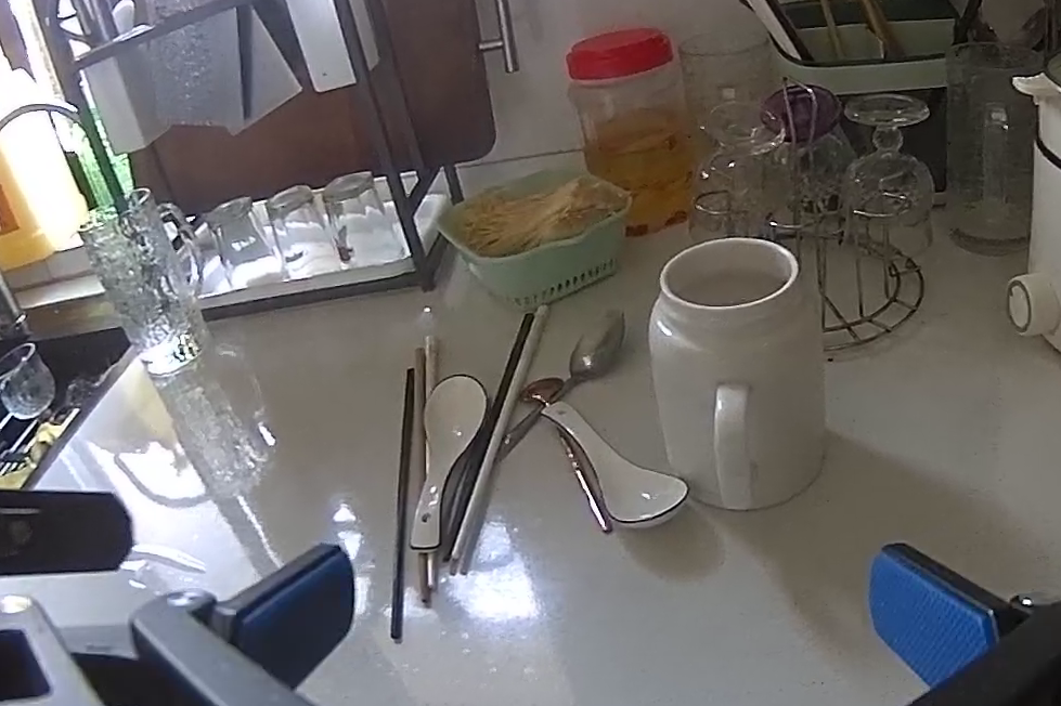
If the photo were rotated 180 degrees, which side of the black chopstick at (x=404, y=465) would the red-lidded jar at (x=628, y=93) be on, left or right? left
Someone meant to say 'the left one' of the black chopstick at (x=404, y=465) and the white ceramic jar at (x=736, y=332), as the camera sees them, but said 'the right one' by mistake. Which did they intend, the white ceramic jar at (x=736, y=332) or the black chopstick at (x=404, y=465)? the black chopstick
Consider two claims. First: the red-lidded jar at (x=628, y=93) is farther from the lens than the white ceramic jar at (x=736, y=332). Second: the white ceramic jar at (x=736, y=332) is farther from the lens than the red-lidded jar at (x=628, y=93). Which one is wrong, the first claim or the second claim? the second claim
Compared with the white ceramic jar at (x=736, y=332), does the red-lidded jar at (x=628, y=93) have more room between it and the photo's bottom edge? yes
